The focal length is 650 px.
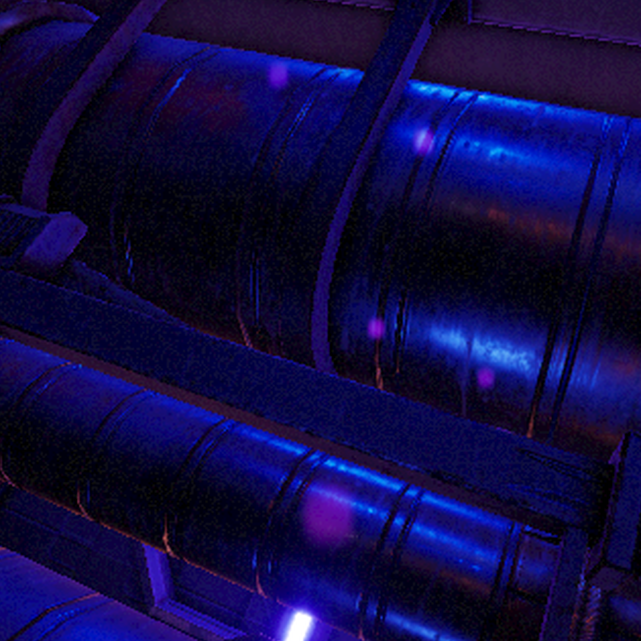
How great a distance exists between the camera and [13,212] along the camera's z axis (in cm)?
278

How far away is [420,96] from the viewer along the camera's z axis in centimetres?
297

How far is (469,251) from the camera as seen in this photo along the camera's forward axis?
2.57m

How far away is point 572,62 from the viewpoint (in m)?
3.17

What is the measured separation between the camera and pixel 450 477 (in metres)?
1.88

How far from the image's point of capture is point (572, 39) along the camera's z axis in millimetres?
3055

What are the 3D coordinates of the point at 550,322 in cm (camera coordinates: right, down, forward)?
(91, 0, 249)

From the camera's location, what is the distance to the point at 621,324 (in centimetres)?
238

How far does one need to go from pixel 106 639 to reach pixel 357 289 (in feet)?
5.07

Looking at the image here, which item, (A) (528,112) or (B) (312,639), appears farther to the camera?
(B) (312,639)

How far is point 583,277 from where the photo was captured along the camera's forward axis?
2.40 meters

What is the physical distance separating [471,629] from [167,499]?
1.43 m

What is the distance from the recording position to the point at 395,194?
107 inches

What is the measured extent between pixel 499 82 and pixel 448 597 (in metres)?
2.63

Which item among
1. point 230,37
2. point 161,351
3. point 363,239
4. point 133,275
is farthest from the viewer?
point 230,37

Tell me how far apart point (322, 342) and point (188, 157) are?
1.09 metres

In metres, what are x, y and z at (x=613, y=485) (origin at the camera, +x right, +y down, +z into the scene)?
(0.80, 0.44, 1.74)

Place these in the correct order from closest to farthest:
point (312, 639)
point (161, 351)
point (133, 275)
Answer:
point (161, 351) < point (133, 275) < point (312, 639)

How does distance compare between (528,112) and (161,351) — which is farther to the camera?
(528,112)

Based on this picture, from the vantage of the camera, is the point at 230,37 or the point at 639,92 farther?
the point at 230,37

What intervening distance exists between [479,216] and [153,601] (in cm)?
773

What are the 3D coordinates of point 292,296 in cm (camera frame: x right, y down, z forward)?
(-10, -11, 264)

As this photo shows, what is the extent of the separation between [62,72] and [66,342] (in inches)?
62.1
